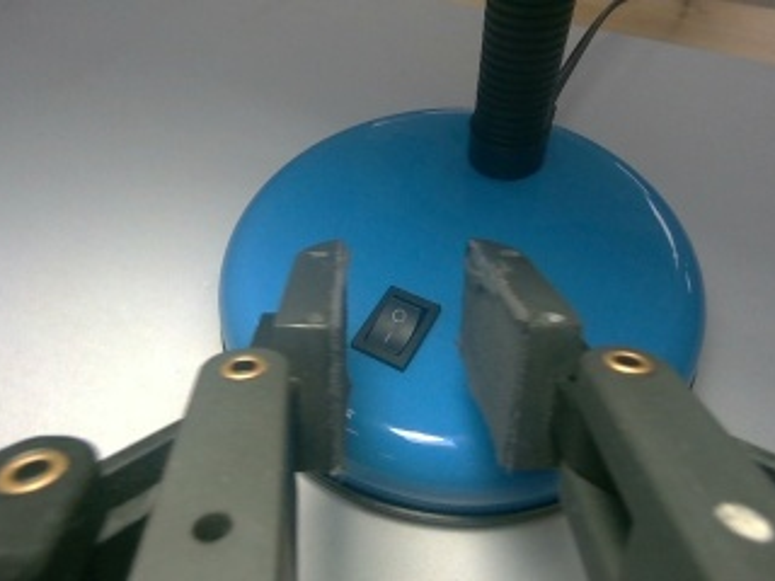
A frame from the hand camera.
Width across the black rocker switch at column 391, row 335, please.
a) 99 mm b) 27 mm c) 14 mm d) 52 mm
c)
